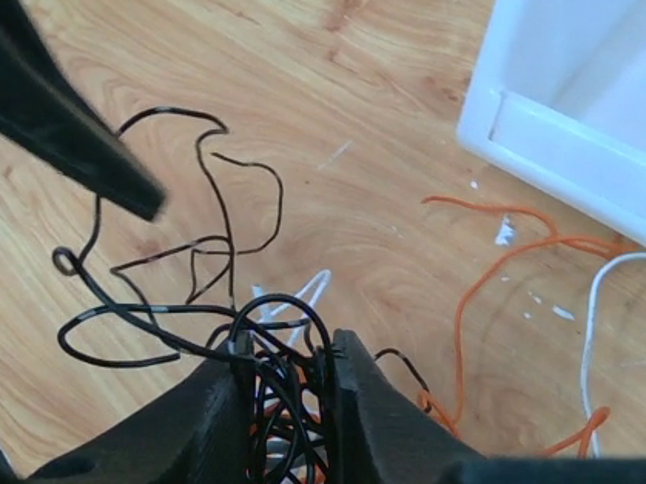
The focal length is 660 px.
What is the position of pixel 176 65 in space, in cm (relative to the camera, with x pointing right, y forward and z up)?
(-8.7, 39.6, 10.5)

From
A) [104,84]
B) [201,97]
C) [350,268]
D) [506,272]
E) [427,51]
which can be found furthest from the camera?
[104,84]

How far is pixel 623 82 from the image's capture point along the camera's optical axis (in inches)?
11.45

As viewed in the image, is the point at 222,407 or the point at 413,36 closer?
the point at 222,407

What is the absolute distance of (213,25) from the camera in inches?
15.81

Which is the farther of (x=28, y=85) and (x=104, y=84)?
(x=104, y=84)

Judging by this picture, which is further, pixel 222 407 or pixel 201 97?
pixel 201 97

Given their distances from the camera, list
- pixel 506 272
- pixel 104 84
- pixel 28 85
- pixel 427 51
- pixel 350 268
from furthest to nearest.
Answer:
pixel 104 84
pixel 427 51
pixel 350 268
pixel 506 272
pixel 28 85

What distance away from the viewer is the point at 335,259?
29.9 cm

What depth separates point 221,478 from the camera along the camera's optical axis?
0.090m

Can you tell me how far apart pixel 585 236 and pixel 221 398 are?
0.680 feet

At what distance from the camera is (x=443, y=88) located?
32.4 centimetres

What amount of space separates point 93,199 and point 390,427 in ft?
1.026

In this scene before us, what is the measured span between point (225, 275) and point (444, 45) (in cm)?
15.9

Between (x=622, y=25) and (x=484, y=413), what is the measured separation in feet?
0.619

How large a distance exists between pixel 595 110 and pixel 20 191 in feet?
1.029

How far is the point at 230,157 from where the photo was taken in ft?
1.138

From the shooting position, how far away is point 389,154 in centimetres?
31.6

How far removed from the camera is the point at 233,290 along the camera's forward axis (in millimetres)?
309

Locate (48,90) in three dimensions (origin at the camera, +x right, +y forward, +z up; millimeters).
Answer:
(-40, 97, 22)

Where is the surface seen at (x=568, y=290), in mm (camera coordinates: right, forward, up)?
(96, 259, -19)

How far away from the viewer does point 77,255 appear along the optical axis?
351 millimetres

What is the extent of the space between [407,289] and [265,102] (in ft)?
0.456
